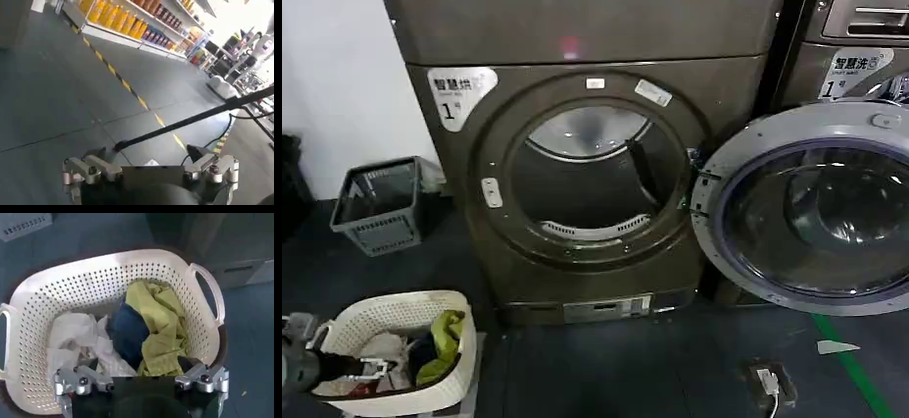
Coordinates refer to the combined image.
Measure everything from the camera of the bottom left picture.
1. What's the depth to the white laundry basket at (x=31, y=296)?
approx. 40.7 centimetres
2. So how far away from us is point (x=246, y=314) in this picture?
approx. 59.6 centimetres
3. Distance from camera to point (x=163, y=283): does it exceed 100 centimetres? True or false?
false
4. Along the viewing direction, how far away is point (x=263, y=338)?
approx. 55.9 centimetres
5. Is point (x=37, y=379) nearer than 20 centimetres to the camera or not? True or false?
false
